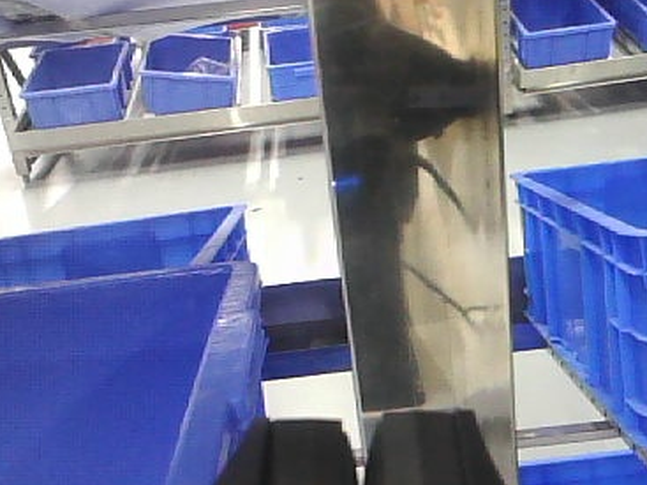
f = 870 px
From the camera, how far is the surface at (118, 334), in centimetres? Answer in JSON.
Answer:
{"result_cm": 53.5}
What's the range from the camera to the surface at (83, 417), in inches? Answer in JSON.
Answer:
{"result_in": 21.1}
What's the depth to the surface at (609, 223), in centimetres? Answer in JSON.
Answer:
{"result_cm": 60.0}
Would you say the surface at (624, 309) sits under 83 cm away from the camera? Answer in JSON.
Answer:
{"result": true}
